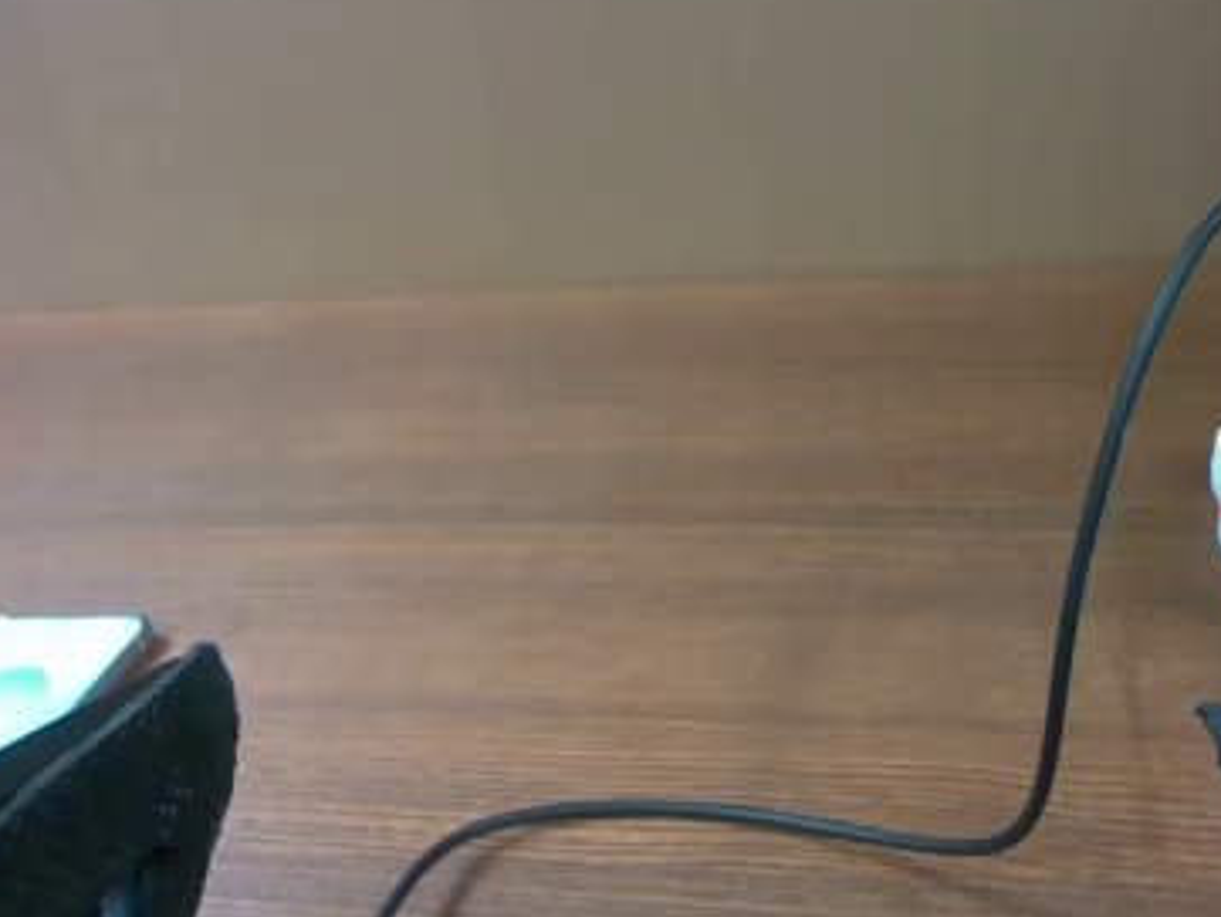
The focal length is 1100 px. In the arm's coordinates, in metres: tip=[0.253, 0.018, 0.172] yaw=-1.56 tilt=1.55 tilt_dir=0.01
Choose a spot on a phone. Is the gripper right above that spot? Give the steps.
Phone: pixel (25, 668)
Spot straight below the gripper: below the picture
Offset right in the picture: about -0.271 m
Offset up in the picture: about 0.213 m
Picture right, in the arm's axes = (cos(yaw), sin(yaw)) = (cos(-1.56), sin(-1.56)) = (0.011, -1.000)
Picture up, in the arm's axes = (-sin(yaw), cos(yaw)) = (1.000, 0.011)
Move = offset right * picture right + offset up * picture up = -0.271 * (0.011, -1.000) + 0.213 * (1.000, 0.011) = (0.210, 0.273) m
New position = tip + move = (0.253, 0.018) + (0.210, 0.273) = (0.463, 0.291) m
Distance to move = sqrt(0.210^2 + 0.273^2) = 0.344 m
Lined up (within 0.02 m)? 0.344 >= 0.02, so no
